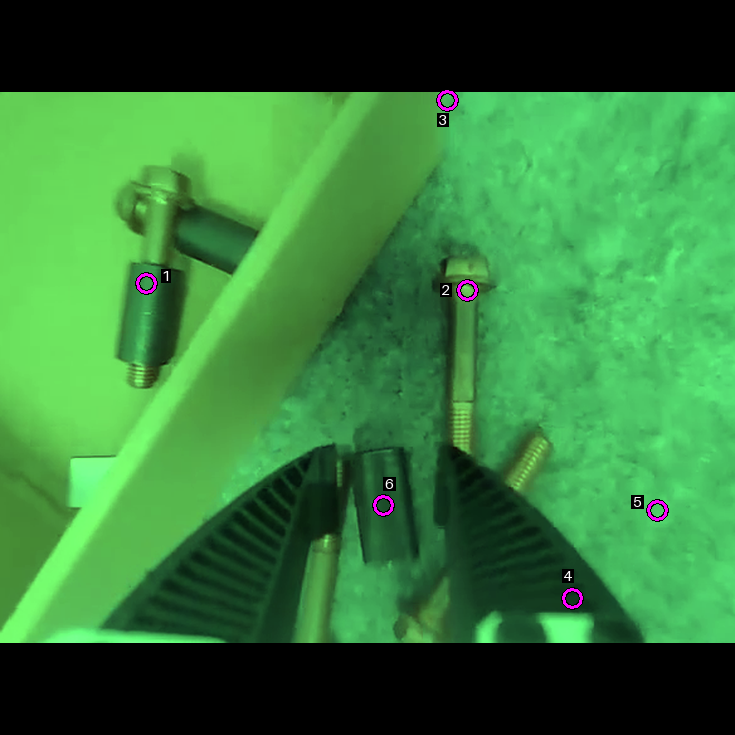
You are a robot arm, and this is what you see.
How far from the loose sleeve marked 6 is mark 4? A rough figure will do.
~4 inches
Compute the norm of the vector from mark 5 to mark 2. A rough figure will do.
~3 inches
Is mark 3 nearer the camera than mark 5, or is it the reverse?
Mark 5
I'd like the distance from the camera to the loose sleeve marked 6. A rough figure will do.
~7 inches
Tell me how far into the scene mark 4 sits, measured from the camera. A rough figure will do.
~3 inches
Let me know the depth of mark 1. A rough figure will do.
~8 inches
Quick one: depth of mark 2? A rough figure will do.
~7 inches
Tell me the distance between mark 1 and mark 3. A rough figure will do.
~5 inches
